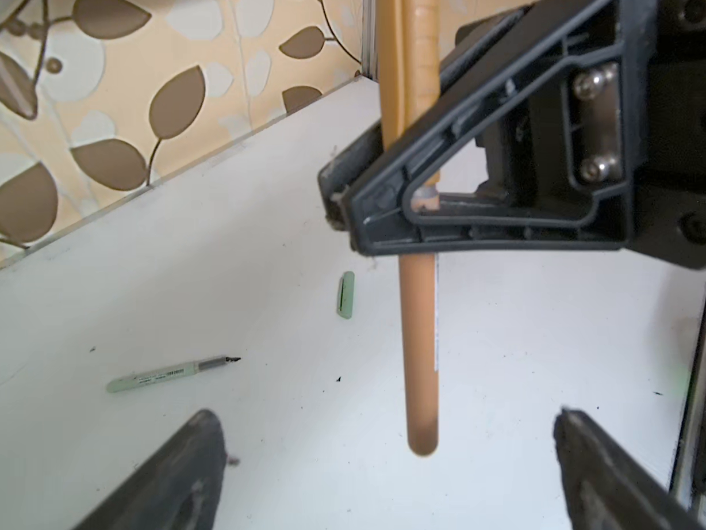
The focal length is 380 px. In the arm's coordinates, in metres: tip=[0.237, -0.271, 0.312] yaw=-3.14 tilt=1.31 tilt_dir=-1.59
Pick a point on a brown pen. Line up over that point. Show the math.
Brown pen: pixel (418, 347)
Spot straight below the gripper: below the picture
Error right in the picture ≈ 0.007 m
Error up in the picture ≈ 0.020 m
Picture right, in the arm's axes = (cos(yaw), sin(yaw)) = (cos(-3.14), sin(-3.14)) = (-1.000, -0.002)
Picture up, in the arm's axes = (-sin(yaw), cos(yaw)) = (0.002, -1.000)
Move = error right * picture right + error up * picture up = 0.007 * (-1.000, -0.002) + 0.020 * (0.002, -1.000) = (-0.007, -0.020) m
New position = tip + move = (0.237, -0.271) + (-0.007, -0.020) = (0.230, -0.291) m
Distance to move = sqrt((-0.007)^2 + (-0.020)^2) = 0.021 m
Lined up before moving (within 0.02 m)? 0.021 >= 0.02, so no
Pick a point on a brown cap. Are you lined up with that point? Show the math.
Brown cap: pixel (406, 18)
Spot straight below the gripper: below the picture
Error right in the picture ≈ -0.002 m
Error up in the picture ≈ 0.054 m
Picture right, in the arm's axes = (cos(yaw), sin(yaw)) = (cos(-3.14), sin(-3.14)) = (-1.000, -0.002)
Picture up, in the arm's axes = (-sin(yaw), cos(yaw)) = (0.002, -1.000)
Move = error right * picture right + error up * picture up = -0.002 * (-1.000, -0.002) + 0.054 * (0.002, -1.000) = (0.002, -0.054) m
New position = tip + move = (0.237, -0.271) + (0.002, -0.054) = (0.239, -0.325) m
Distance to move = sqrt(0.002^2 + (-0.054)^2) = 0.054 m
Lined up (within 0.02 m)? 0.054 >= 0.02, so no
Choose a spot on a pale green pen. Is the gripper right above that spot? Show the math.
Pale green pen: pixel (171, 373)
Spot straight below the gripper: below the picture
Error right in the picture ≈ -0.203 m
Error up in the picture ≈ 0.152 m
Picture right, in the arm's axes = (cos(yaw), sin(yaw)) = (cos(-3.14), sin(-3.14)) = (-1.000, -0.002)
Picture up, in the arm's axes = (-sin(yaw), cos(yaw)) = (0.002, -1.000)
Move = error right * picture right + error up * picture up = -0.203 * (-1.000, -0.002) + 0.152 * (0.002, -1.000) = (0.203, -0.152) m
New position = tip + move = (0.237, -0.271) + (0.203, -0.152) = (0.440, -0.423) m
Distance to move = sqrt(0.203^2 + (-0.152)^2) = 0.254 m
Lined up (within 0.02 m)? 0.254 >= 0.02, so no
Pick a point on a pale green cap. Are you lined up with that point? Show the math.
Pale green cap: pixel (346, 294)
Spot straight below the gripper: below the picture
Error right in the picture ≈ -0.034 m
Error up in the picture ≈ 0.247 m
Picture right, in the arm's axes = (cos(yaw), sin(yaw)) = (cos(-3.14), sin(-3.14)) = (-1.000, -0.002)
Picture up, in the arm's axes = (-sin(yaw), cos(yaw)) = (0.002, -1.000)
Move = error right * picture right + error up * picture up = -0.034 * (-1.000, -0.002) + 0.247 * (0.002, -1.000) = (0.034, -0.247) m
New position = tip + move = (0.237, -0.271) + (0.034, -0.247) = (0.271, -0.518) m
Distance to move = sqrt(0.034^2 + (-0.247)^2) = 0.249 m
Lined up (within 0.02 m)? 0.249 >= 0.02, so no
